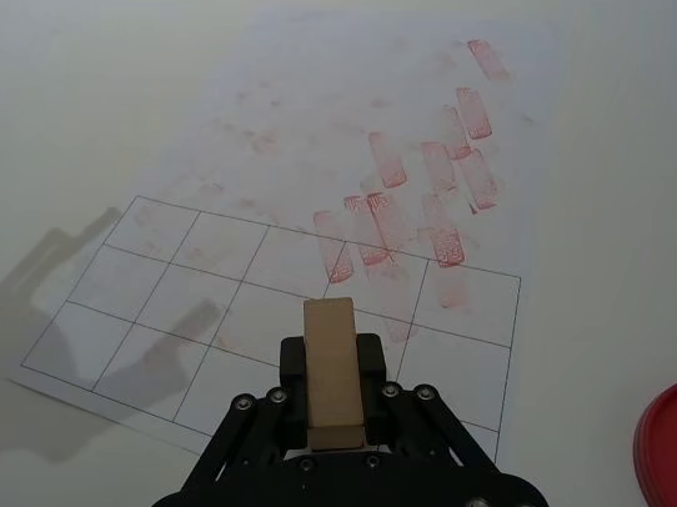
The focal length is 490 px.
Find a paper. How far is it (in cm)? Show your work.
Position in the image: (360, 157)
Opposite edges: (125, 211), (532, 257)
Size in pixels = √((532 − 125)² + (257 − 211)²) = 410 px
Actual size ≈ 19.1 cm
Depth = focal length × actual size / size in pixels = 490 × 19.1 / 410 = 22.8 cm
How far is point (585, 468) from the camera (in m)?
0.159
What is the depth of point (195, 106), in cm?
27.8
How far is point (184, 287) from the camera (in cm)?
21.9
